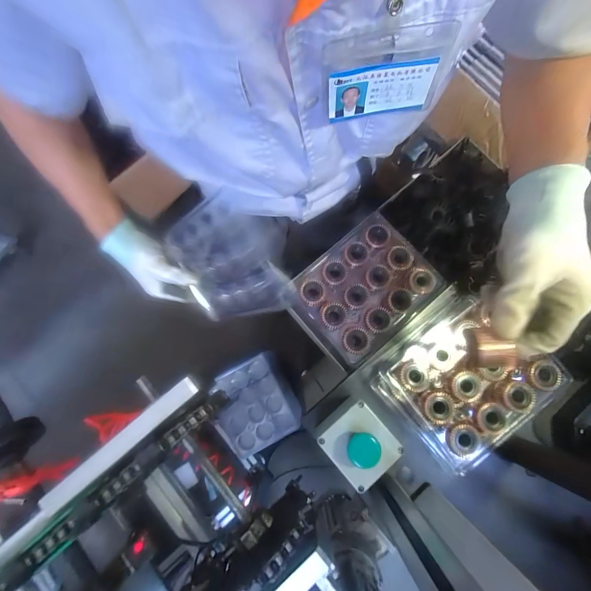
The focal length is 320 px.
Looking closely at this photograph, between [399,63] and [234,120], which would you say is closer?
[399,63]

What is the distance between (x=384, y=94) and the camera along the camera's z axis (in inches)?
11.09

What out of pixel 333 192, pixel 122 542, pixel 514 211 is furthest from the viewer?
pixel 122 542

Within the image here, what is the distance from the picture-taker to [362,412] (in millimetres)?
389

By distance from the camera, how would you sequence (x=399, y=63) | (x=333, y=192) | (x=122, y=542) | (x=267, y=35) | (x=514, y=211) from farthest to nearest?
(x=122, y=542) → (x=333, y=192) → (x=514, y=211) → (x=399, y=63) → (x=267, y=35)

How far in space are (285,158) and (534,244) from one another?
26.0 centimetres

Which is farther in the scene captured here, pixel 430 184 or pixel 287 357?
pixel 287 357

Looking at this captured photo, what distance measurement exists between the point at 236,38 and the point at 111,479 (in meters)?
0.47

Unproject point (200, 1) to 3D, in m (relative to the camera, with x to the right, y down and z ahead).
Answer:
(-0.059, -0.183, 0.198)

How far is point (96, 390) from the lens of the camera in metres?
1.36

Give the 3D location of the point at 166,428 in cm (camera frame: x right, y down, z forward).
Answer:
(-16.5, 17.0, 40.7)

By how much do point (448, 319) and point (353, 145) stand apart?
0.27m

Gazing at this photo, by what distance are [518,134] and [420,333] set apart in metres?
0.26

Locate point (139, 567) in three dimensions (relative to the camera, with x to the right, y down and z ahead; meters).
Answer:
(-0.262, 0.458, 0.537)

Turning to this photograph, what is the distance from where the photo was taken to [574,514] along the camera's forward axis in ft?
1.39

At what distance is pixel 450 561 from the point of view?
9.71 inches

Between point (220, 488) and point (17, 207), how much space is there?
148.1 cm

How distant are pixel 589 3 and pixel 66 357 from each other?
5.540ft

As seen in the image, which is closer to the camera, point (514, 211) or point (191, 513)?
point (514, 211)

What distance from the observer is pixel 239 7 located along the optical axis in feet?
0.67

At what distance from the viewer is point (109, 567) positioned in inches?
21.05

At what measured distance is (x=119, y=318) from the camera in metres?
1.45

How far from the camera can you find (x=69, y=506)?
38.4 cm
